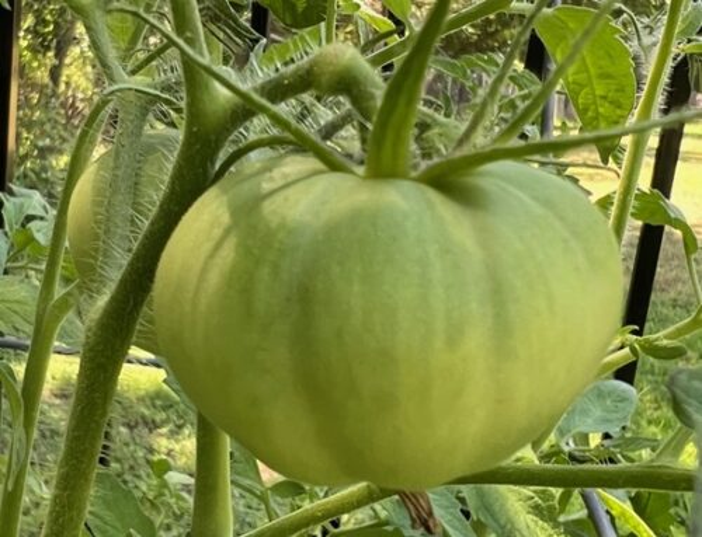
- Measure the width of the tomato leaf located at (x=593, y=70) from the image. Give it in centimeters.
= 2.1
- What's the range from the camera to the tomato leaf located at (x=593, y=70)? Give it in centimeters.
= 46.1
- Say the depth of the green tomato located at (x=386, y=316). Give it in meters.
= 0.336
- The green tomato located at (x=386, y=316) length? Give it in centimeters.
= 9.6
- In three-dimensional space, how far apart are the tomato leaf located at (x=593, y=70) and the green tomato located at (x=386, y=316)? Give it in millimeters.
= 153
